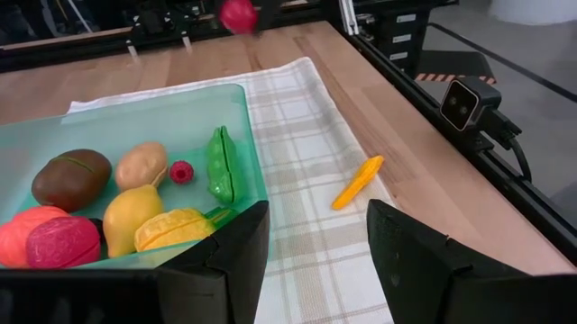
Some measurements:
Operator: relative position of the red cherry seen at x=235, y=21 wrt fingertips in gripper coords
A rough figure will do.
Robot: The fingertips need to go 51 mm left, 82 mm up and 139 mm forward.
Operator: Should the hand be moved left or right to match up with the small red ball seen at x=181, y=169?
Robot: The small red ball seen at x=181, y=169? left.
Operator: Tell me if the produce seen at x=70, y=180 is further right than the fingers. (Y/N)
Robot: N.
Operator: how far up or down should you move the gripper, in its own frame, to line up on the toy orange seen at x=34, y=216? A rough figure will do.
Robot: It's 58 mm down.
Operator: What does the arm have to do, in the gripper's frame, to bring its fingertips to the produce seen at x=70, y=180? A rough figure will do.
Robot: Measured from the fingertips in the gripper frame, the produce seen at x=70, y=180 lies 203 mm left, 43 mm down and 136 mm forward.
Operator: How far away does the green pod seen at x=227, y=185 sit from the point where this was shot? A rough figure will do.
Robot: I'd estimate 249 mm.
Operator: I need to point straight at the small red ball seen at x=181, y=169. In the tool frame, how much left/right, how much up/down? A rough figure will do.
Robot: The sideways and vertical offset from the gripper's axis to the small red ball seen at x=181, y=169 is 117 mm left and 45 mm down.
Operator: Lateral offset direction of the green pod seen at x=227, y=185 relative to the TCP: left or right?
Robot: I'd say left.
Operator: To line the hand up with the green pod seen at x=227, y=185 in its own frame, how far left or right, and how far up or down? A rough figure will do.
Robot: The alignment correction needed for the green pod seen at x=227, y=185 in the tool frame is 65 mm left and 46 mm down.
